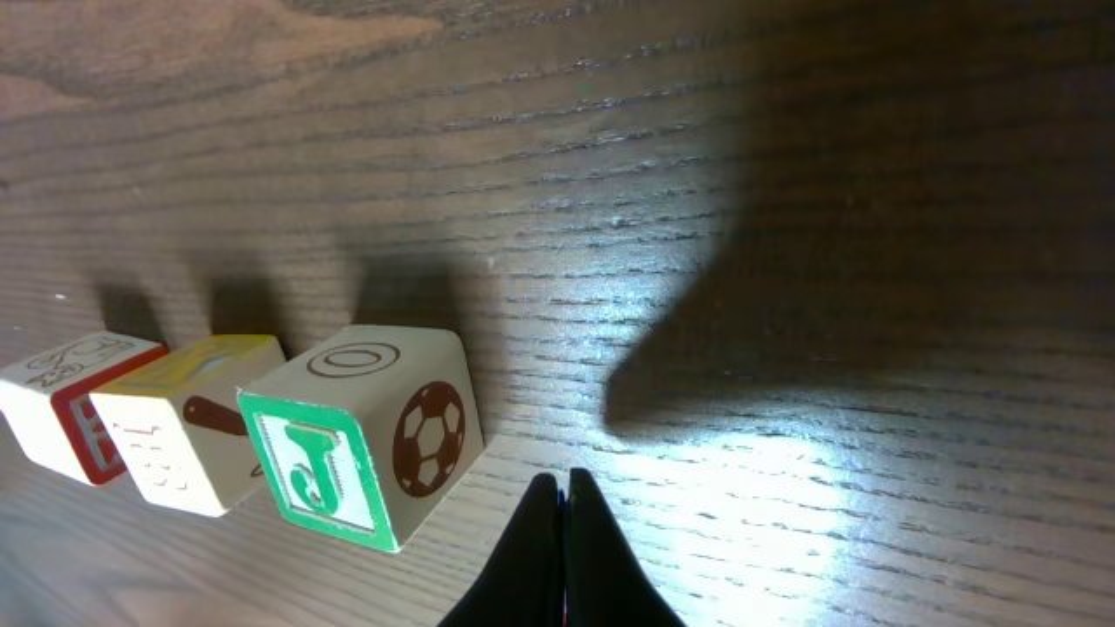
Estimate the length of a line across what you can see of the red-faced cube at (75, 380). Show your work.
True size ≈ 3.6 cm
Edges: (46, 465), (92, 335)
Apparent size = sqrt((92 - 46)^2 + (465 - 335)^2) = 138 px
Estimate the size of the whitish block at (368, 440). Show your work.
True size ≈ 4.0 cm
Edges: (268, 478), (474, 401)
Apparent size = sqrt((474 - 268)^2 + (478 - 401)^2) = 220 px
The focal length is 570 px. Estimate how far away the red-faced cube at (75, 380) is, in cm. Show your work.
Depth = focal length * true size / apparent size = 570 * 3.6 / 138 = 14.9 cm
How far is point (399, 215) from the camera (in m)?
0.11
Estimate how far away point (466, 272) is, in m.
0.10
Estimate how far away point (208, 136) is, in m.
0.12
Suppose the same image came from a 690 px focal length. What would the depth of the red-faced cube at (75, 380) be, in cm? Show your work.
Depth = focal length * true size / apparent size = 690 * 3.6 / 138 = 18.0 cm
